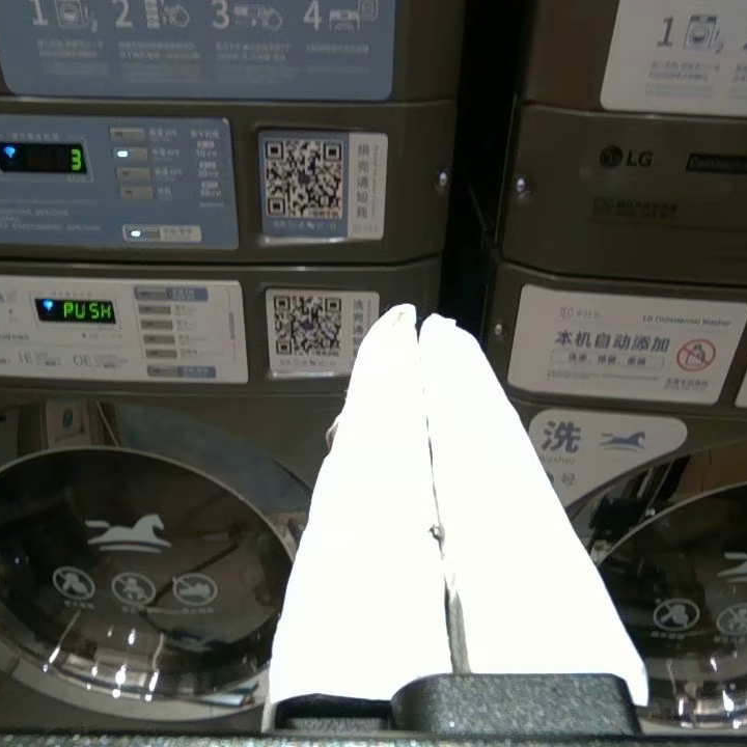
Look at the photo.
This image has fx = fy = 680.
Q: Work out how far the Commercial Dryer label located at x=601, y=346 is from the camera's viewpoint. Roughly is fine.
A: 61 centimeters.
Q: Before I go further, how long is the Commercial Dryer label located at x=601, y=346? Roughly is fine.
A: 19 centimeters.
